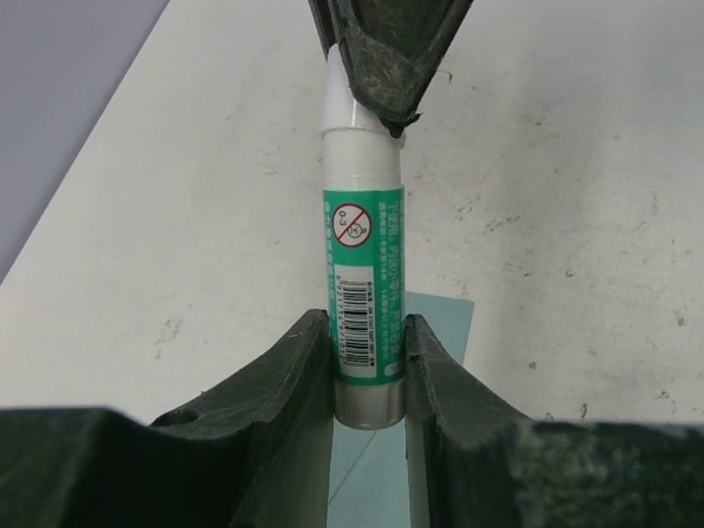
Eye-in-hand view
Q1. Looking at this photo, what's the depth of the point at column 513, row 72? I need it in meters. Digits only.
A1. 0.481

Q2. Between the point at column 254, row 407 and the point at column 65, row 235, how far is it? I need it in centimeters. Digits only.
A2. 53.1

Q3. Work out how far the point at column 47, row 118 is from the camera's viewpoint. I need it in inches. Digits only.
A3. 21.8

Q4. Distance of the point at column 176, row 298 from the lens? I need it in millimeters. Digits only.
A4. 463

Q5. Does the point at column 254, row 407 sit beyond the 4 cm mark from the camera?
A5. Yep.

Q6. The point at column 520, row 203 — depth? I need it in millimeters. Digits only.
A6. 417

